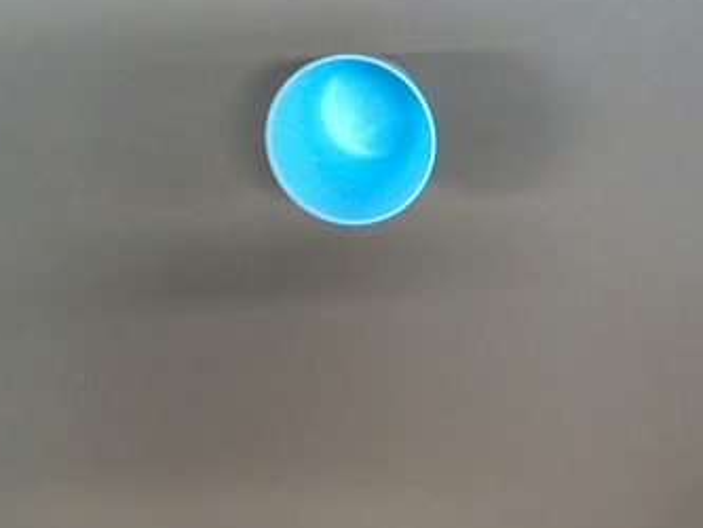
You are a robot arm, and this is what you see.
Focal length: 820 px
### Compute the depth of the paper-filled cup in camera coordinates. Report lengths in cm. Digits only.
paper-filled cup not found

### Could you tell me how far apart the spot at pixel <134, 446> and the spot at pixel <387, 256> really are, in cm? Digits only.
22.4

### What is the distance between the camera and the spot at pixel <210, 357>, in cm? Digits only.
52.9

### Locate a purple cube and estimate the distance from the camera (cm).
not in the image

### Locate a blue cup with one point.
<353, 140>

